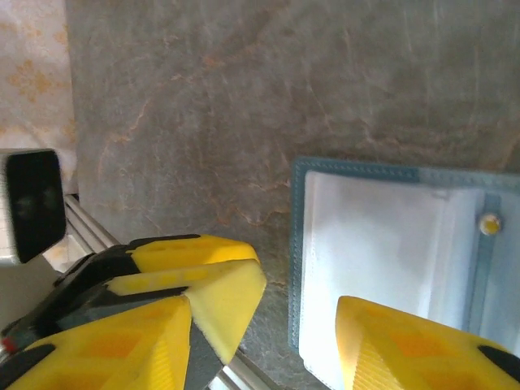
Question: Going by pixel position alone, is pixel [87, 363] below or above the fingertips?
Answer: below

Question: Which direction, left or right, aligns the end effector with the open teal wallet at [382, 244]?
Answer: right

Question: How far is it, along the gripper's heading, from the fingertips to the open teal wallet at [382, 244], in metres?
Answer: 0.028

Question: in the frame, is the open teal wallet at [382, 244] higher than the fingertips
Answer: yes

